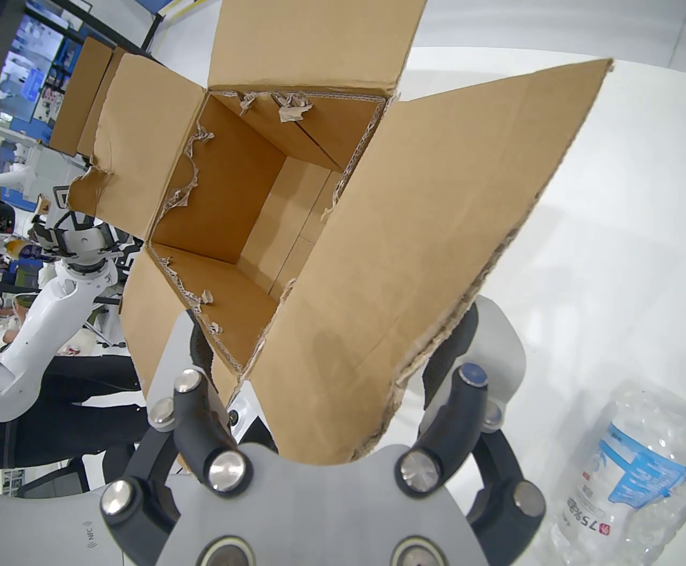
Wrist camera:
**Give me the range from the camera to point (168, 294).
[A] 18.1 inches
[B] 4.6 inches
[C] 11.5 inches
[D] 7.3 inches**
[C]

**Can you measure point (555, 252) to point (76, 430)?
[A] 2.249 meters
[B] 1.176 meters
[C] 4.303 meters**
[B]

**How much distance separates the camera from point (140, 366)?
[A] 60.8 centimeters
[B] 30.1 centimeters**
[B]

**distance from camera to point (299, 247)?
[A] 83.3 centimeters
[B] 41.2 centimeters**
[B]

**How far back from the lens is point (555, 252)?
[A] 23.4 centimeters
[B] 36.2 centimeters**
[A]

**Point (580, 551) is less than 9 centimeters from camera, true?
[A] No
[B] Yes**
[A]

